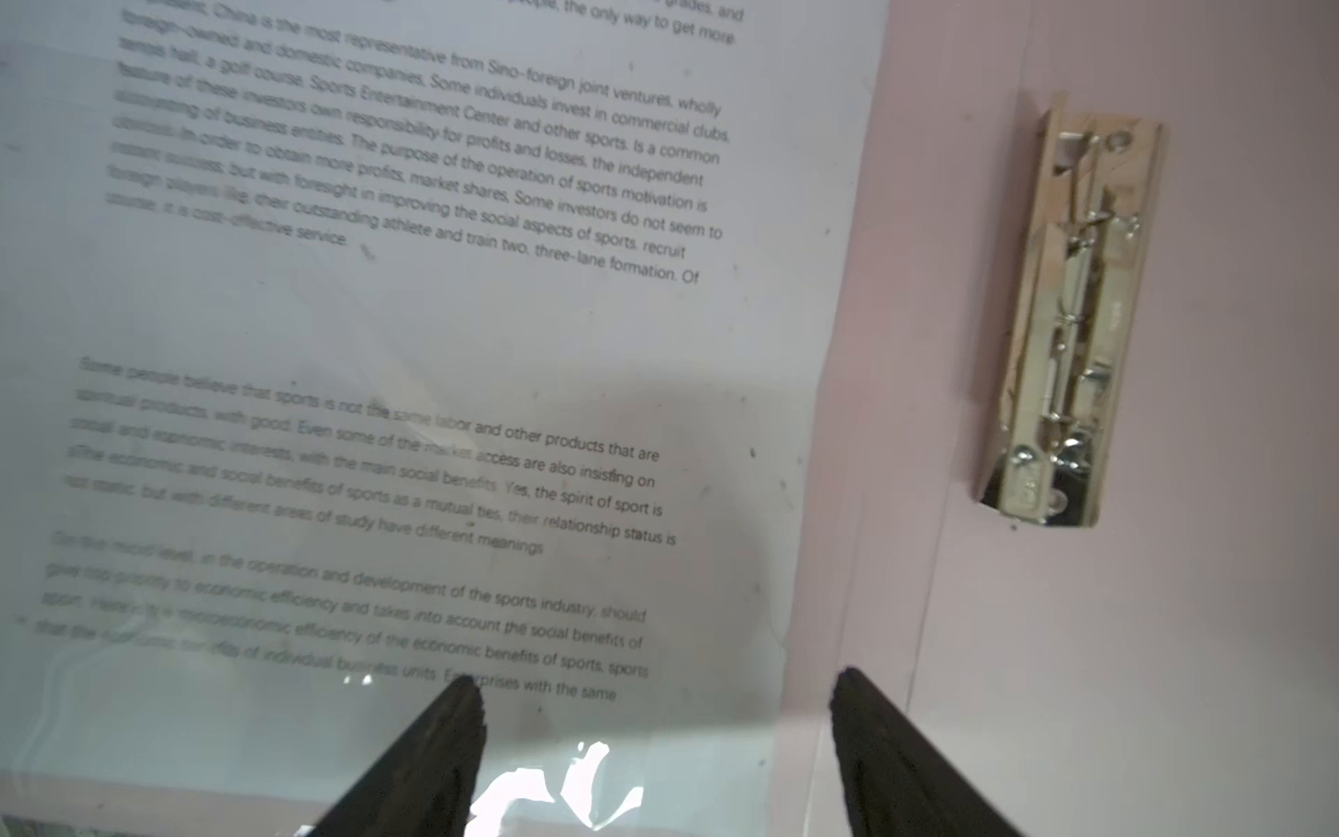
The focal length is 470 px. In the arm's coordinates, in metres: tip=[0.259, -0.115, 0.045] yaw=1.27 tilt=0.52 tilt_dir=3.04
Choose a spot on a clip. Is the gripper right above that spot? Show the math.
Clip: pixel (1104, 152)
Spot straight below the gripper: (663, 646)
Error right in the image ≈ 0.107 m
Error up in the image ≈ 0.114 m
Image right, in the arm's axes = (cos(yaw), sin(yaw)) = (cos(1.27), sin(1.27)) = (0.296, 0.955)
Image up, in the arm's axes = (-sin(yaw), cos(yaw)) = (-0.955, 0.296)
Move = error right × image right + error up × image up = 0.107 × (0.296, 0.955) + 0.114 × (-0.955, 0.296) = (-0.077, 0.136) m
New position = tip + move = (0.259, -0.115) + (-0.077, 0.136) = (0.182, 0.021) m
Distance to move = √((-0.077)² + 0.136²) = 0.156 m
Lined up (within 0.02 m)? 0.156 ≥ 0.02, so no
